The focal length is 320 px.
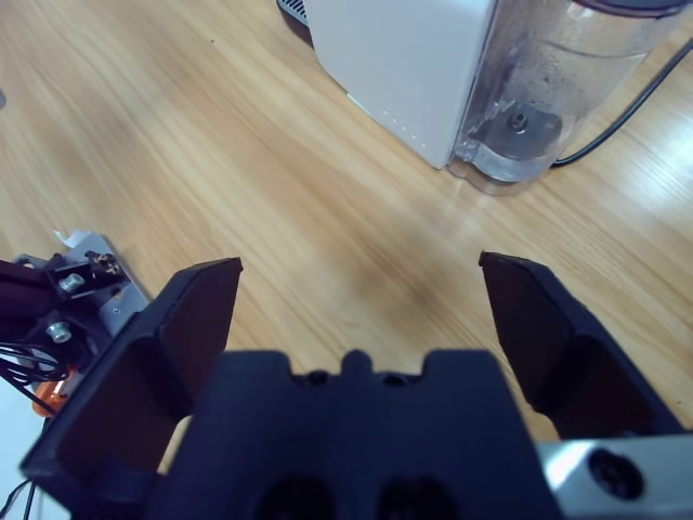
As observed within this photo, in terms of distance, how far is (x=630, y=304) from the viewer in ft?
0.819

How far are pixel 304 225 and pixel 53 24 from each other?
46.8cm

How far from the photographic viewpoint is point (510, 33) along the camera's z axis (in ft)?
0.508

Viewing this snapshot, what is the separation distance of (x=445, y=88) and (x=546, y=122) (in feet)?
0.215

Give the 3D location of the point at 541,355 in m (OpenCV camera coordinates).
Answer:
(0.049, 0.021, 0.085)

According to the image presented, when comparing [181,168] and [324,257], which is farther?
[181,168]

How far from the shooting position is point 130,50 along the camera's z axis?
368mm

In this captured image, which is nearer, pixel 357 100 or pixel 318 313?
pixel 318 313

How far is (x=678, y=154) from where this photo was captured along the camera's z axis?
0.272m

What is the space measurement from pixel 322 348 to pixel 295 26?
33.8 centimetres

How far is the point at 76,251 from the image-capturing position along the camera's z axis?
0.987 feet

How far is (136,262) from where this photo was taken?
302mm

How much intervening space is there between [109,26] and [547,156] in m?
0.516

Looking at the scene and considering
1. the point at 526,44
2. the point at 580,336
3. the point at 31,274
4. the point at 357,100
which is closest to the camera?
the point at 580,336

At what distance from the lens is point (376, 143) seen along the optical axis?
1.001ft

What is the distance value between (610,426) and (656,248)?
0.901ft

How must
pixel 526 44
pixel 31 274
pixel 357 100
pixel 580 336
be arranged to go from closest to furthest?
1. pixel 580 336
2. pixel 526 44
3. pixel 31 274
4. pixel 357 100

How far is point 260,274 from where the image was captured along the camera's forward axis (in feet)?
0.940

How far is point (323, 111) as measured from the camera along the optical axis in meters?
0.320

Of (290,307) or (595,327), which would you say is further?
(290,307)

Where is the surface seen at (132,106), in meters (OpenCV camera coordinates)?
(-0.243, -0.184, 0.347)

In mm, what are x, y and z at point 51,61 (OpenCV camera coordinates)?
(-379, -266, 380)

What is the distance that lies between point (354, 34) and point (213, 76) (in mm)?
188
